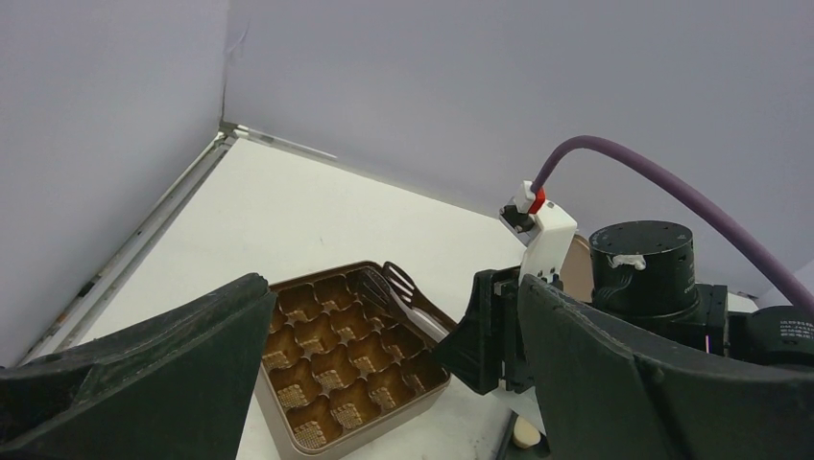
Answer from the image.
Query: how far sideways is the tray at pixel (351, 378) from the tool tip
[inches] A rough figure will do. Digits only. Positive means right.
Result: -2
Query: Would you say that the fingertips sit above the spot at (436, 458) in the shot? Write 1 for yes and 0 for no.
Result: 1
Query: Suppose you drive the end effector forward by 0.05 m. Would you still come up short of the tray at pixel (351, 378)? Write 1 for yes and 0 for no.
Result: 1
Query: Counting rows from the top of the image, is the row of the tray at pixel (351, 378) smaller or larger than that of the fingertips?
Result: larger
